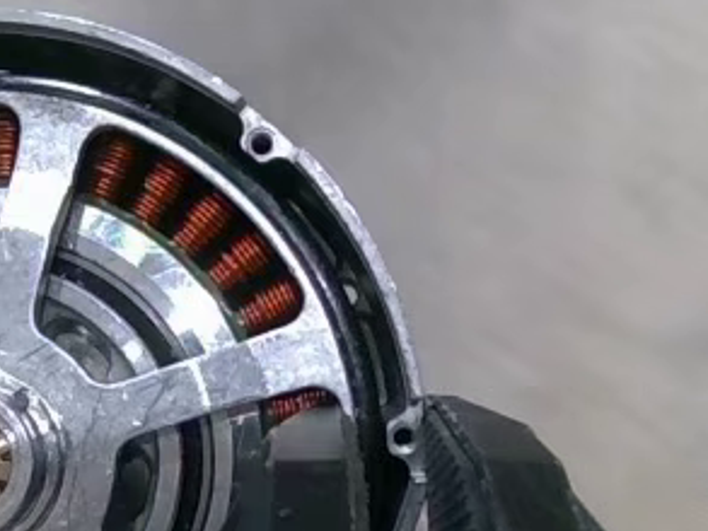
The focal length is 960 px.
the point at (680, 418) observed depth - 5.0 inches
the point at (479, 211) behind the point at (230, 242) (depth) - 1.7 inches
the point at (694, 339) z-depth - 5.1 inches
